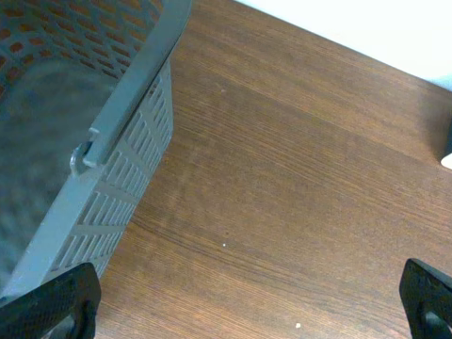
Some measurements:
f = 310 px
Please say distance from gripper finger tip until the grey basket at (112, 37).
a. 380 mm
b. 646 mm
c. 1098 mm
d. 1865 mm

a

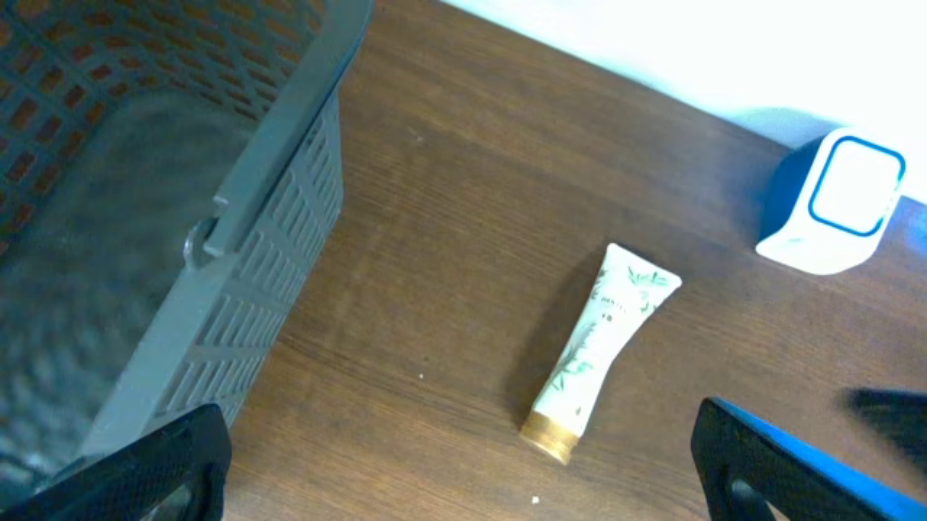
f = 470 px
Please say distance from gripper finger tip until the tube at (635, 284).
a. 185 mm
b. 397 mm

b

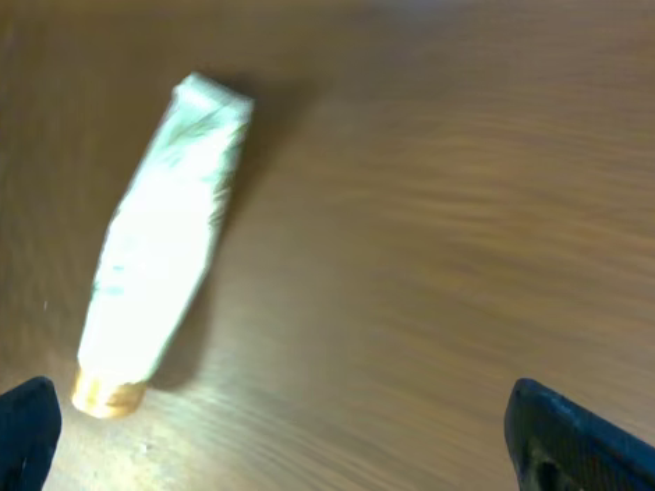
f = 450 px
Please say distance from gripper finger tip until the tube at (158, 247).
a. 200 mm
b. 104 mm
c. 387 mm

a

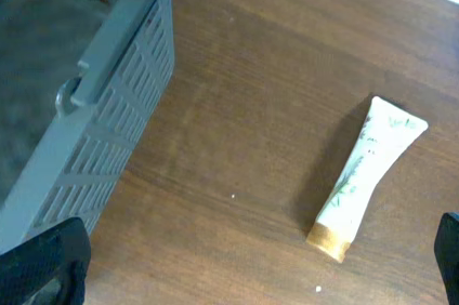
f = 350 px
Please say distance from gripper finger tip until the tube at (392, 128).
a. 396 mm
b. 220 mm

a

